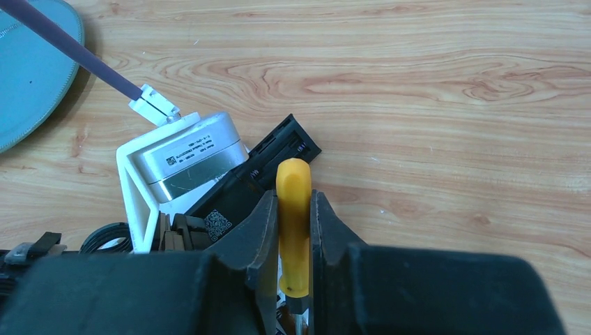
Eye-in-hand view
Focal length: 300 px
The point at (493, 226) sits 19.3 cm from the camera.
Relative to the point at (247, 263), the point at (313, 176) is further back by 16.5 cm.
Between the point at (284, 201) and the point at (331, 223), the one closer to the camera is the point at (331, 223).
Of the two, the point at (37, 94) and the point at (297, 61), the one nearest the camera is the point at (297, 61).
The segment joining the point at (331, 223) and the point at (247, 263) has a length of 4.0 cm.
